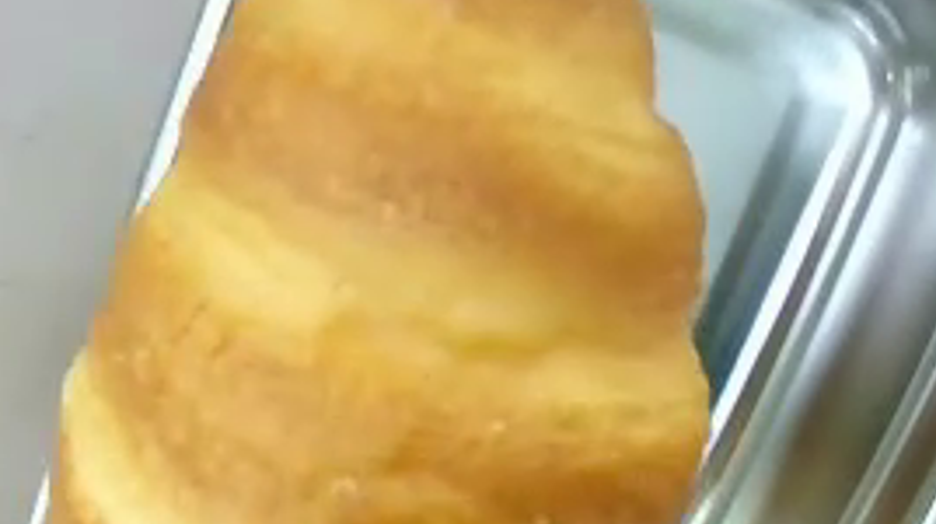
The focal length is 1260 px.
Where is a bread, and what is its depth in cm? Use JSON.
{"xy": [385, 396], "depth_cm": 9.5}
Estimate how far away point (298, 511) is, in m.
0.095
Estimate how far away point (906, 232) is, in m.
0.196
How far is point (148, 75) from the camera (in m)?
0.208
